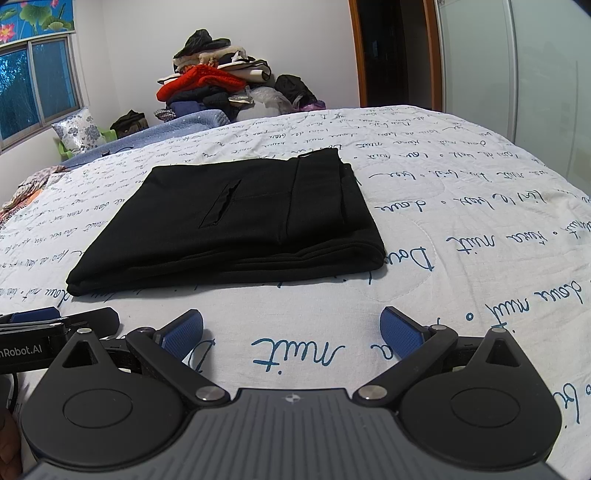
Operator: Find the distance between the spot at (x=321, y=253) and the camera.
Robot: approx. 16.9 cm
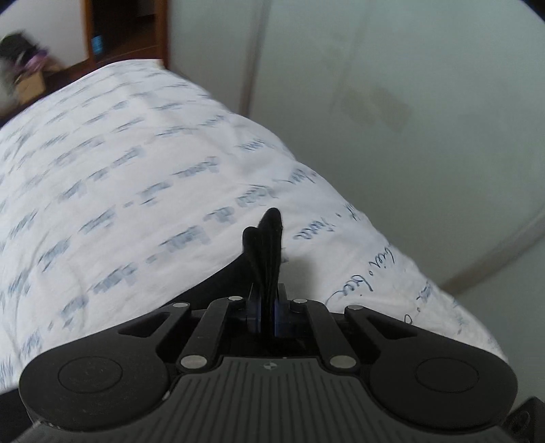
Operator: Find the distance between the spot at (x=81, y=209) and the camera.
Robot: approx. 20.7 cm
